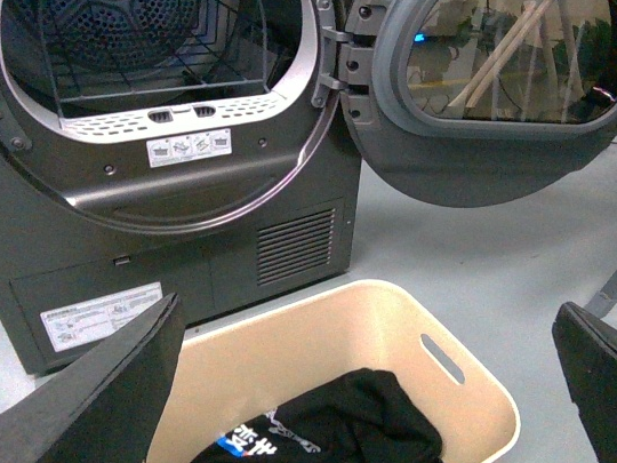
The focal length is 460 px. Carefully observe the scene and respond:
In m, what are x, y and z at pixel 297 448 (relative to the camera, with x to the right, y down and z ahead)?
(-0.012, 0.243, 0.512)

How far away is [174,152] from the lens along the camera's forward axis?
0.654m

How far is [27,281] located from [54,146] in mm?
196

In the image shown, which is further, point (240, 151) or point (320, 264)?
point (320, 264)

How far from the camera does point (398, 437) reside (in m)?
0.521

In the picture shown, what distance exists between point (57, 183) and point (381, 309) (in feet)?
1.463

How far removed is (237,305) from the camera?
839mm

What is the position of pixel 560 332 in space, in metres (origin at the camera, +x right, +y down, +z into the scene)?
(0.055, 0.022, 0.097)

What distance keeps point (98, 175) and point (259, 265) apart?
0.312 meters

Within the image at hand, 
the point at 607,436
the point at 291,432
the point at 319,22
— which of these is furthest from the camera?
the point at 319,22

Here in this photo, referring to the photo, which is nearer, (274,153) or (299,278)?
(274,153)

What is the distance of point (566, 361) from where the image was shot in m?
0.094

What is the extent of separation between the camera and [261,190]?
0.734 m

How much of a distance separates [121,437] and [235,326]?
445 mm

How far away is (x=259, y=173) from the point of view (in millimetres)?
717

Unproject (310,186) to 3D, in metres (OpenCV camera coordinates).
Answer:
(0.003, -0.076, 0.779)

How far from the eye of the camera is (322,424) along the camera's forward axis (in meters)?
0.535

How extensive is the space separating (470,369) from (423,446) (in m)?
0.109

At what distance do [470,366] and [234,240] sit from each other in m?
0.435

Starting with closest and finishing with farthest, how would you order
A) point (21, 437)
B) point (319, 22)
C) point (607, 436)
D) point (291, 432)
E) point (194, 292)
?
1. point (21, 437)
2. point (607, 436)
3. point (291, 432)
4. point (319, 22)
5. point (194, 292)

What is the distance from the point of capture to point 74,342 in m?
0.705

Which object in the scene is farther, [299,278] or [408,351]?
[299,278]

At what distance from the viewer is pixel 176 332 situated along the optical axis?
0.098m
